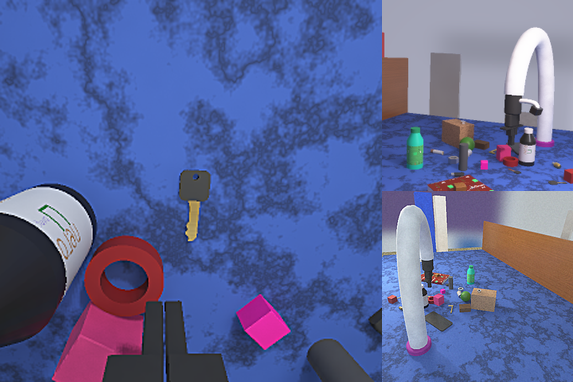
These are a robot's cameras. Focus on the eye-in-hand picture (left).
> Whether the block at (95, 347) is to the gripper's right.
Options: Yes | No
No
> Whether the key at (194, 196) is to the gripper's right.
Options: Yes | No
Yes
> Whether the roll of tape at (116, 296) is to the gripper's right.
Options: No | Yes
No
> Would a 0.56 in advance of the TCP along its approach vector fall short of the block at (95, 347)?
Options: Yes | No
Yes
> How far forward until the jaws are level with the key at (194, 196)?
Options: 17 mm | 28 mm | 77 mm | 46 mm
77 mm
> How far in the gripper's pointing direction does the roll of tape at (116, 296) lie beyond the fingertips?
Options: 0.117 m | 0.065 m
0.065 m
